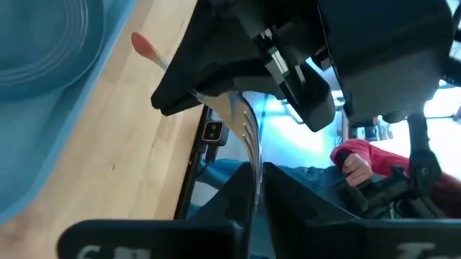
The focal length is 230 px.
Is the gripper currently to the right of the tray located at (37, 119), so that it must move left?
(a) No
(b) Yes
(b) Yes
Straight-line distance, gripper fingertips to the plate located at (52, 29)?
(a) 432 mm
(b) 299 mm
(c) 208 mm
(b) 299 mm
if the hand moves 300 mm straight ahead, does it still fall short of the tray located at (37, 119)
(a) No
(b) Yes
(a) No
